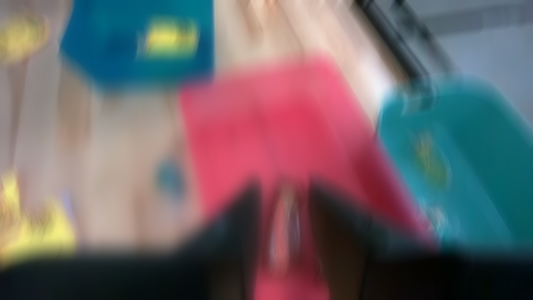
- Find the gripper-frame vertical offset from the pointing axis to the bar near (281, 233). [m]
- Down: 0.119 meters.
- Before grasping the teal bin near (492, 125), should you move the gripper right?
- Yes.
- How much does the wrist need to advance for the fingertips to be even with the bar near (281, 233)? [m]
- 0.129 meters.
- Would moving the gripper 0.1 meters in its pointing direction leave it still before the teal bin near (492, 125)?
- Yes.
